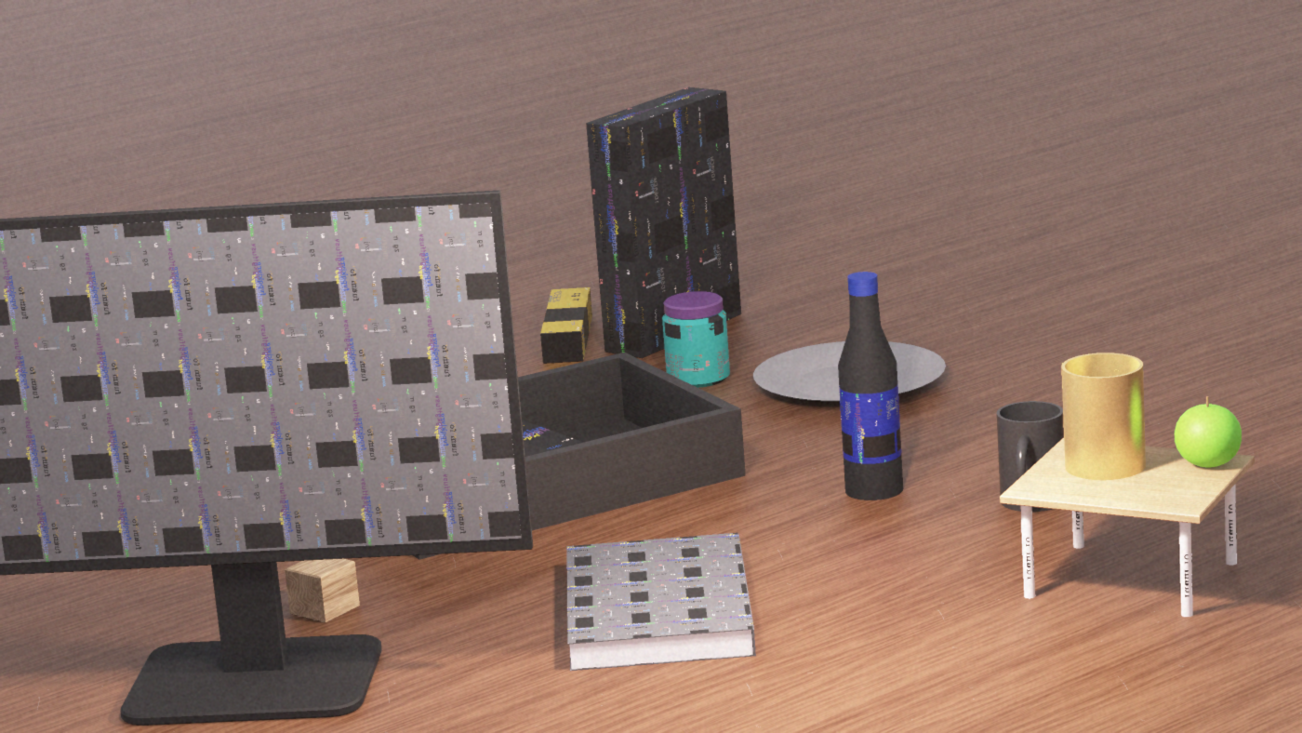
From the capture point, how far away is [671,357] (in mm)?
3570

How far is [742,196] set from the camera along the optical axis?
4.390m

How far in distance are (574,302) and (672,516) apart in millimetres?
685

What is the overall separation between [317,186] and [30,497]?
188.7 centimetres

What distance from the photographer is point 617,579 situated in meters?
2.942

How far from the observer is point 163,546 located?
9.170 ft

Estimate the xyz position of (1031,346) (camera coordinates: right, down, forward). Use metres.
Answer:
(0.446, -0.023, 3.628)

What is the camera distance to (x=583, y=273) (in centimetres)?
406.8

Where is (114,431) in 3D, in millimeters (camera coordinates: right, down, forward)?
(-478, 58, 2764)

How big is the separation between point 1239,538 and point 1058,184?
1.390 meters

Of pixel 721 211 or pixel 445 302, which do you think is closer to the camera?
pixel 445 302

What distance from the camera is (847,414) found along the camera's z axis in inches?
124.36

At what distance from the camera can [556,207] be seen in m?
4.408

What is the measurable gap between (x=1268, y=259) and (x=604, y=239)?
86.0 cm

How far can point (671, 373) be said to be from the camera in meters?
3.578

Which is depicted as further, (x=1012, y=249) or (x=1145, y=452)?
(x=1012, y=249)

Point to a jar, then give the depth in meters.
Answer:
(696, 338), 3.549 meters
